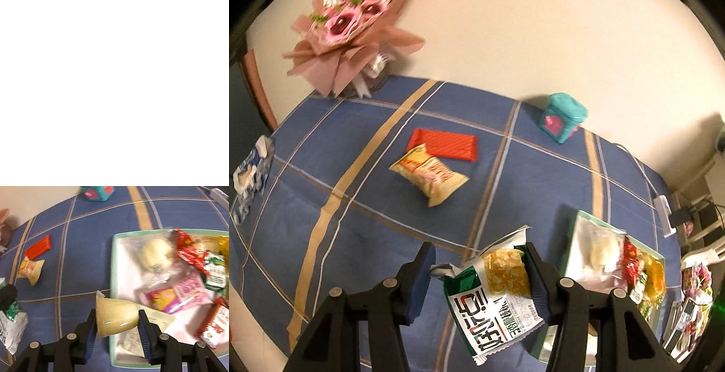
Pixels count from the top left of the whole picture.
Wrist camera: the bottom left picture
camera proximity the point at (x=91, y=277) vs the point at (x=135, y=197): point at (x=91, y=277)
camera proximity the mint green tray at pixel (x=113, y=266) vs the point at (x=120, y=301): point at (x=120, y=301)
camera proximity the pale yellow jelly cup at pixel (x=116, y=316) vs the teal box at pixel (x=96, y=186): pale yellow jelly cup
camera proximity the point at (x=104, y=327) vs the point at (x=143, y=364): point at (x=104, y=327)
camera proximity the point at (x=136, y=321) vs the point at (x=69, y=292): point at (x=136, y=321)
